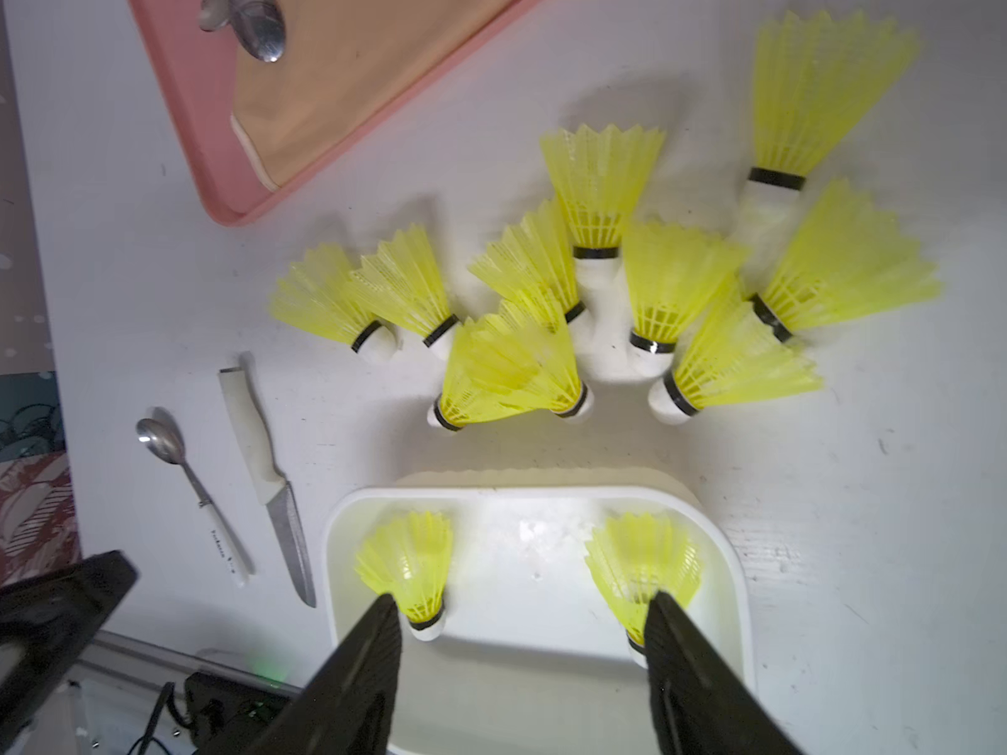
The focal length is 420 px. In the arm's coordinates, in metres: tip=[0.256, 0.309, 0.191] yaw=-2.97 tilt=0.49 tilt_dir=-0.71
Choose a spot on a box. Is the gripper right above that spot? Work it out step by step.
Box: at (535, 640)
Where the gripper would land: (610, 437)
Gap right in the image ~ -0.048 m
Gap up in the image ~ -0.136 m
Image right, in the arm's axes = (cos(yaw), sin(yaw)) = (cos(-2.97), sin(-2.97)) = (-0.985, -0.171)
Image up, in the arm's axes = (-sin(yaw), cos(yaw)) = (0.171, -0.985)
Move = gap right * image right + gap up * image up = -0.048 * (-0.985, -0.171) + (-0.136) * (0.171, -0.985) = (0.024, 0.142) m
Target = tip + move = (0.256, 0.309) + (0.024, 0.142) = (0.280, 0.451) m
Length of the move = sqrt(0.024**2 + 0.142**2) = 0.144 m
Lined up (within 0.02 m)? 0.144 >= 0.02, so no
